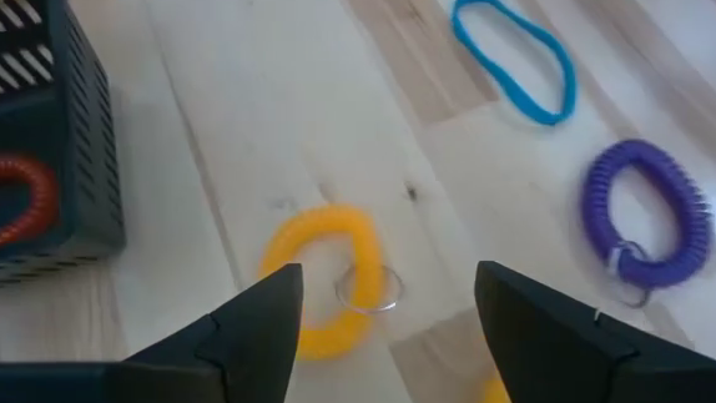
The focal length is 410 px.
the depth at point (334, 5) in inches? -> Its depth is about 7.9 inches.
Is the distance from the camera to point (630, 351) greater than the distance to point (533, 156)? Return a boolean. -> false
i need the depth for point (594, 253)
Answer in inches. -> 6.1 inches from the camera.
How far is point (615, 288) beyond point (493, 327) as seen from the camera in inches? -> That's about 2.1 inches.
